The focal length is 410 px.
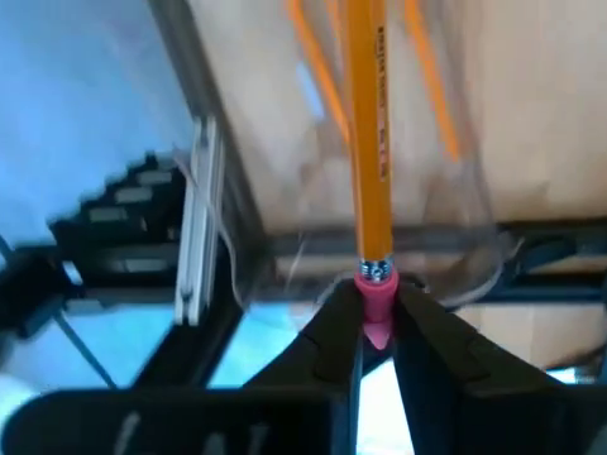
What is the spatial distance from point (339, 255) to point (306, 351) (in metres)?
0.297

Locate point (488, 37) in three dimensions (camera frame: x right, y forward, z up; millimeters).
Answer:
(114, 243, 118)

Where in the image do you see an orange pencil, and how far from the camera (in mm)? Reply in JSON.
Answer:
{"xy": [367, 127], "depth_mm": 77}

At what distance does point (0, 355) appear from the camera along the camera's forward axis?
38.3 cm

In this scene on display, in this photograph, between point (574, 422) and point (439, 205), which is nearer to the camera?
point (574, 422)

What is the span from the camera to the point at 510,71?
24.9cm

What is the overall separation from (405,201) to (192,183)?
16.7 cm

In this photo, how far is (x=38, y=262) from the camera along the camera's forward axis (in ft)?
1.454

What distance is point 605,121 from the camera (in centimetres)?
24.8

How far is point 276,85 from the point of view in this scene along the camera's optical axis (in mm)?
302

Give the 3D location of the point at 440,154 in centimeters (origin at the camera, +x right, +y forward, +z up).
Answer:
(10.0, 29.2, 5.3)

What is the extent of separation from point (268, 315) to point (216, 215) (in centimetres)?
11.4

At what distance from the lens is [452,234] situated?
317 millimetres

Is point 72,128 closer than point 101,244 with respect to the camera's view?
Yes

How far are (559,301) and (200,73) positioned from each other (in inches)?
12.67

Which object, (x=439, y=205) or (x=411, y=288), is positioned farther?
(x=439, y=205)

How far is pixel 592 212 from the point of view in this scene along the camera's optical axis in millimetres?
282

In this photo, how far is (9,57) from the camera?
0.374 m
